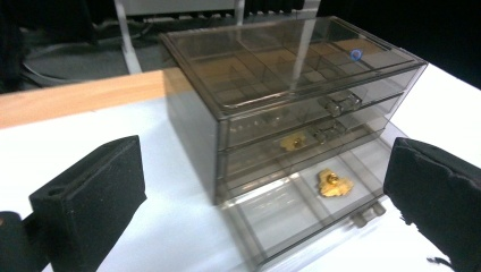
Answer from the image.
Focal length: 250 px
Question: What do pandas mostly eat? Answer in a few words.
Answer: mostly bamboo

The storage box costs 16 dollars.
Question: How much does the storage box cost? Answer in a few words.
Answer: 16 dollars

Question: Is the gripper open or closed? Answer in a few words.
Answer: it is open

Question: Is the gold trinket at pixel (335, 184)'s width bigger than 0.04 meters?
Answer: No.

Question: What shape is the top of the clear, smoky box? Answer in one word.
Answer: rectangular

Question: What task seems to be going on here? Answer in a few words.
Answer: handling trinkets in a drawer box

